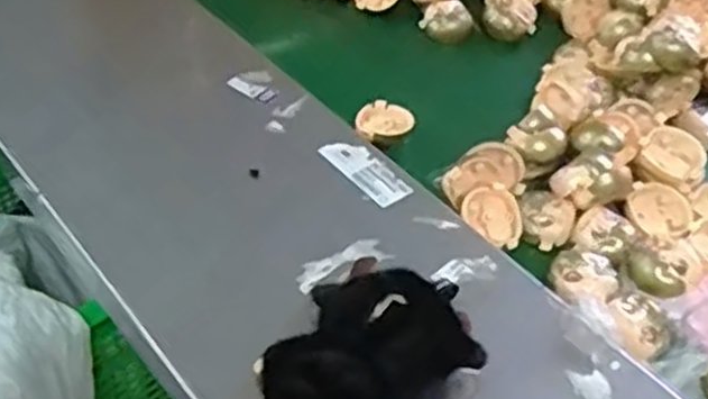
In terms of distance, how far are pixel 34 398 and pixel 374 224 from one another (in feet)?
1.043

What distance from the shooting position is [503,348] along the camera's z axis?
537 millimetres

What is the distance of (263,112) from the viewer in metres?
0.686

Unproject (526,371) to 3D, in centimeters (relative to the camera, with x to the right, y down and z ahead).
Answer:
(10.7, 10.7, 52.7)

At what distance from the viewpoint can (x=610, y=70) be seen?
0.742m

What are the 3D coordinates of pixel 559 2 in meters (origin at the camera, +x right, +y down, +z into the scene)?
(0.202, -0.195, 0.840)

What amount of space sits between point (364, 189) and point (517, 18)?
286 mm

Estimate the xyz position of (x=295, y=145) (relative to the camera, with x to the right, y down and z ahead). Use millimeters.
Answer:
(-47, -43, 659)

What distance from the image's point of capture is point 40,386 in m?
0.677

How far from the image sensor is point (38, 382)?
0.676 metres

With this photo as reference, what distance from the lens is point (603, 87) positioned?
2.396ft

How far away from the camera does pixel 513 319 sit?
554 mm

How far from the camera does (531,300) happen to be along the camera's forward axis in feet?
1.853

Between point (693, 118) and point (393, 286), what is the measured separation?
1.210 feet

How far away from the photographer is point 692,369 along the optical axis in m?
0.558
